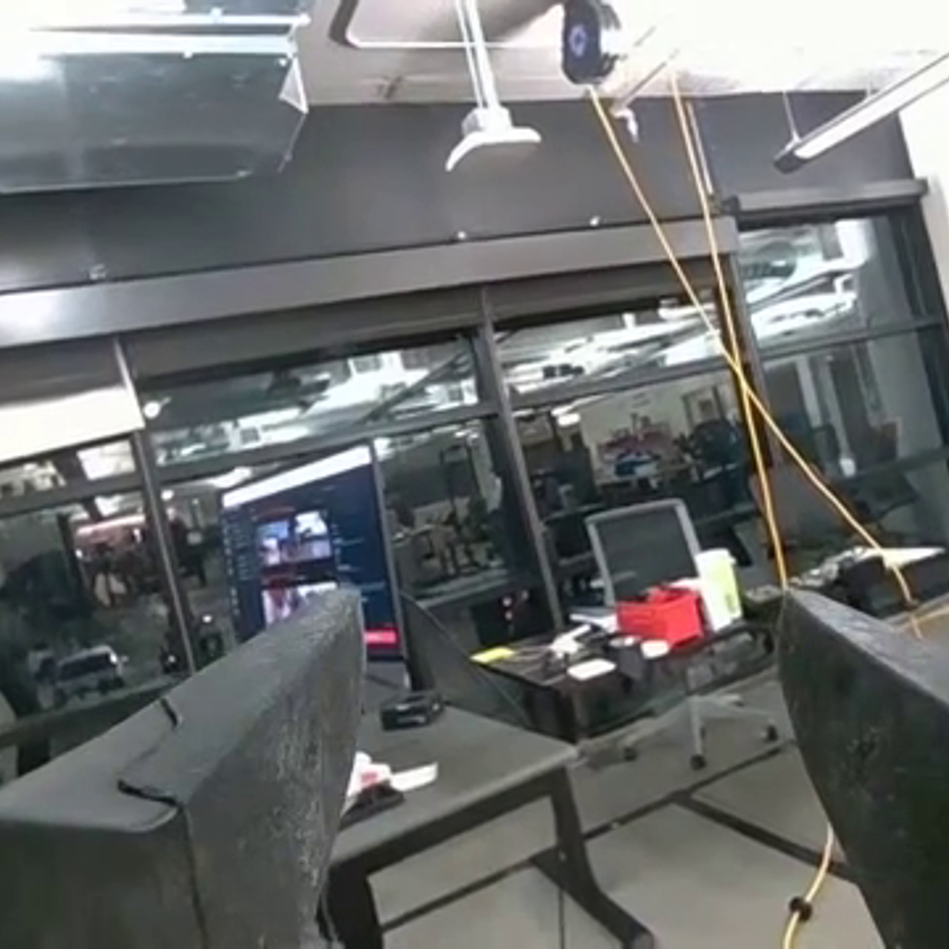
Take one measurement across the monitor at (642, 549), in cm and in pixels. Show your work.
True size ≈ 44.5 cm
Opposite edges: (595, 561), (695, 537)
Size in pixels = √((695 − 595)² + (561 − 537)²) = 103 px
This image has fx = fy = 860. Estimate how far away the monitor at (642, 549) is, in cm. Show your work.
Distance = focal length × true size / size in pixels = 860 × 44.5 / 103 = 371.6 cm
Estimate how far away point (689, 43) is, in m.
3.92
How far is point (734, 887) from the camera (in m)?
2.56
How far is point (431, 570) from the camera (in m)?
3.75
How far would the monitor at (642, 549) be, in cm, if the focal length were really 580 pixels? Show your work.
Distance = focal length × true size / size in pixels = 580 × 44.5 / 103 = 250.6 cm
